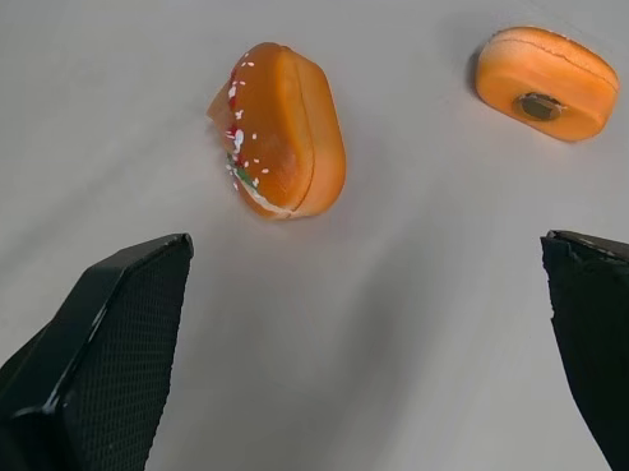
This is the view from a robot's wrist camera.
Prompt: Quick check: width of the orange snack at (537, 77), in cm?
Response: About 4.9 cm across.

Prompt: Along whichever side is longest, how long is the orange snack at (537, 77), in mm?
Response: I'd put the orange snack at (537, 77) at 78 mm.

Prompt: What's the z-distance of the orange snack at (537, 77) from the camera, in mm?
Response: Its depth is about 267 mm.

